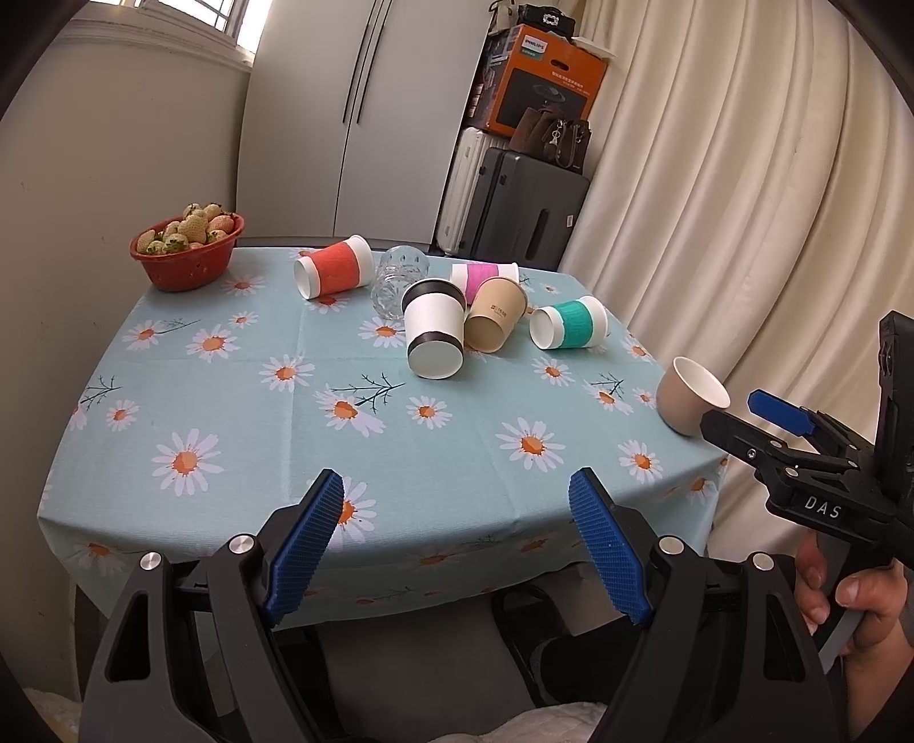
In this photo, would you say the pink-sleeved cup seen at <483, 276> is down or up from the daisy-print cloth seen at <229, 412>? Answer in JSON.
Answer: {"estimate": "up"}
Does the daisy-print cloth seen at <229, 412> have to shift right or left so it's in the horizontal middle of the photo? Answer in JSON.
Answer: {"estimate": "right"}
Which direction, right or left, gets the pink-sleeved cup seen at <483, 276> over to the daisy-print cloth seen at <229, 412>? Answer in JSON.
Answer: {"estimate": "left"}
Against the daisy-print cloth seen at <229, 412>, is the brown paper cup seen at <494, 322> positioned right or left in this shot? Answer in JSON.
Answer: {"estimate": "right"}
Considering the location of the daisy-print cloth seen at <229, 412>, what displacement along the camera's left/right, up/down and forward/back would the orange-sleeved cup seen at <335, 273> need to reach it? Give it in centimeters. Use signs: + is right and up and forward. Answer in JSON.
Answer: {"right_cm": -4.6, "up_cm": -16.0, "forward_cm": -14.4}
